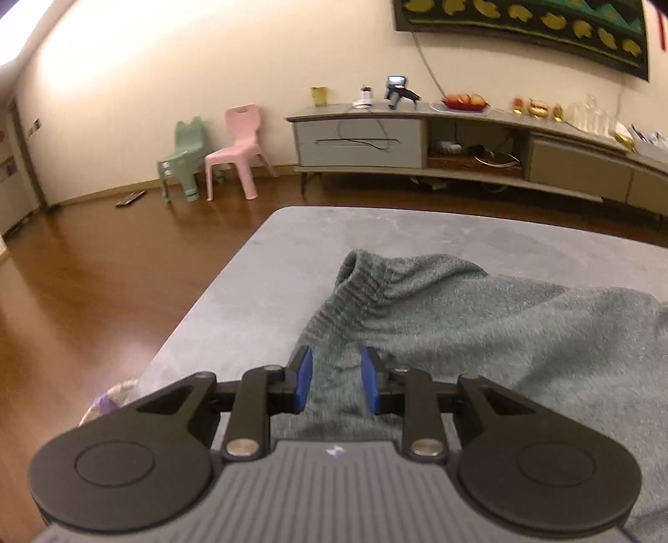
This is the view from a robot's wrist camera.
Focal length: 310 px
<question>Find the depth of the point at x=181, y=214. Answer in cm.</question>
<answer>About 167.3 cm</answer>
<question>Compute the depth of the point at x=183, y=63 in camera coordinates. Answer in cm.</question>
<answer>About 151.1 cm</answer>
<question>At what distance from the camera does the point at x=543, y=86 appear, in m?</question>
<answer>About 1.102 m</answer>
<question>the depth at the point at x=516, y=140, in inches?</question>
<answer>About 47.0 in</answer>
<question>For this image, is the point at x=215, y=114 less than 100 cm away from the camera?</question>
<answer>No</answer>
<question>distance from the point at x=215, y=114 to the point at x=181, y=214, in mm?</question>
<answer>About 695 mm</answer>
